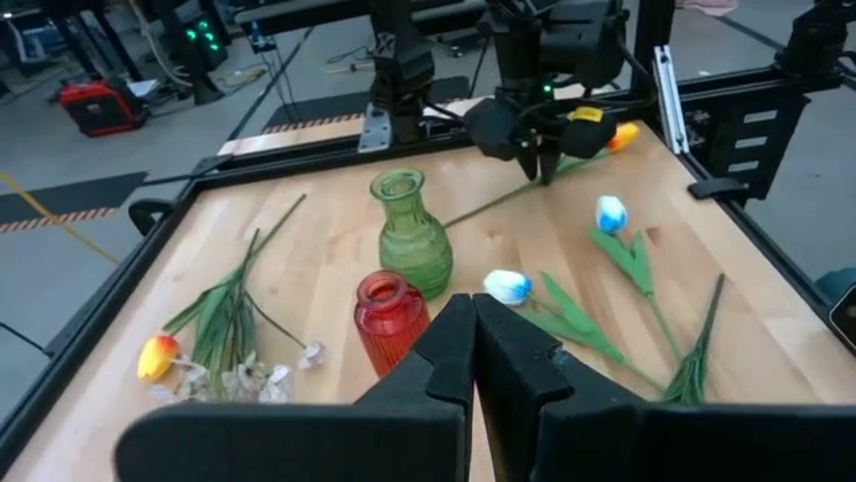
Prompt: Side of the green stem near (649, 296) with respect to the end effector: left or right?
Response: Right

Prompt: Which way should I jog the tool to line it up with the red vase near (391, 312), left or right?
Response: Left

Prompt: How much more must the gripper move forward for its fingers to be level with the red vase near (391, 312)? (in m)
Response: 0.165m

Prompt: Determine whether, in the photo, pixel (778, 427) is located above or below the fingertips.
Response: Below

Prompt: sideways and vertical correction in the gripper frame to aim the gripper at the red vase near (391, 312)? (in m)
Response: Left 0.038m / down 0.088m

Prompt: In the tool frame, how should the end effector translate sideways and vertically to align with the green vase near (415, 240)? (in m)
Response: Left 0.026m / down 0.081m

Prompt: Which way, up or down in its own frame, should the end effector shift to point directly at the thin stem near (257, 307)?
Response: Down

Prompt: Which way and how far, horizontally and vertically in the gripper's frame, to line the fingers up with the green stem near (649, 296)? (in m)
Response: Right 0.196m / down 0.130m

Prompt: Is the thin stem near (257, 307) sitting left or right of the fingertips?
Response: Left

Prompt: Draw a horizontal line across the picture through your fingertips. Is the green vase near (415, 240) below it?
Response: No

